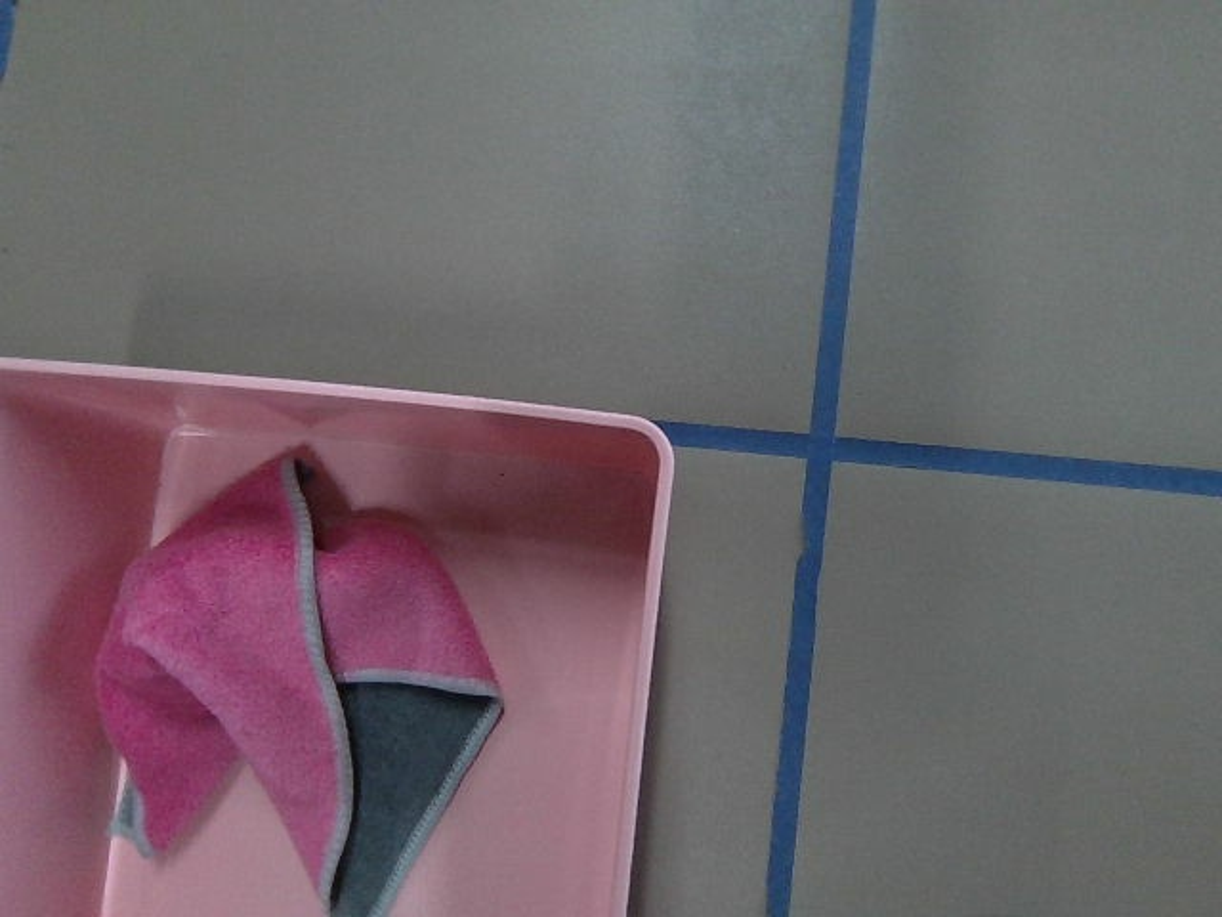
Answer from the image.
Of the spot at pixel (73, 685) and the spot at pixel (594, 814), the spot at pixel (73, 685) is higher.
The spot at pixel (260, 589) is five centimetres above the work surface.
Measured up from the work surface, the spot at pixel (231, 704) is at six centimetres.
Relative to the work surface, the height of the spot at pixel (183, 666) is seven centimetres.
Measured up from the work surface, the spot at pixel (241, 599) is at five centimetres.
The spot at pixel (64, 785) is four centimetres above the work surface.
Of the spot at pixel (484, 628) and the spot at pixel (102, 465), the spot at pixel (102, 465) is higher.
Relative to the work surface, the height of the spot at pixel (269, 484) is two centimetres.
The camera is thirty-eight centimetres above the work surface.
